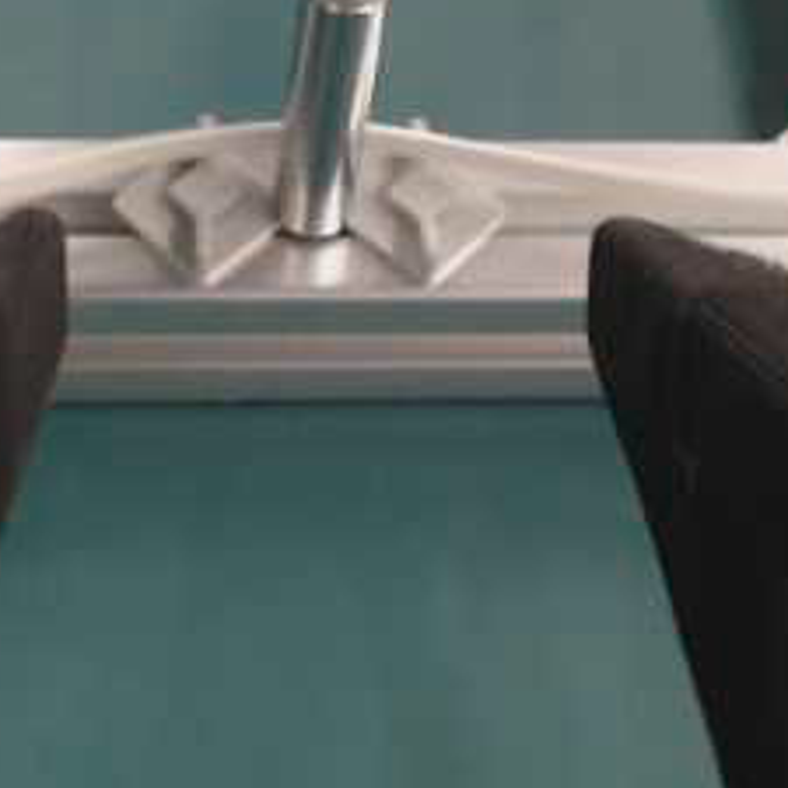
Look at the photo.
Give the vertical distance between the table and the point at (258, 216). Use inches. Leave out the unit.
1.3
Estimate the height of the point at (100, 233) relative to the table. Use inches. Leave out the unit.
1.1
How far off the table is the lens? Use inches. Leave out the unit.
11.8
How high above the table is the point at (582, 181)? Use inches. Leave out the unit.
1.3
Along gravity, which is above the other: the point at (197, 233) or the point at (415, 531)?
point at (197, 233)
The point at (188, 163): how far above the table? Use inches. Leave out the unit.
1.3
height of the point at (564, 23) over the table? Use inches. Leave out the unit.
0.0
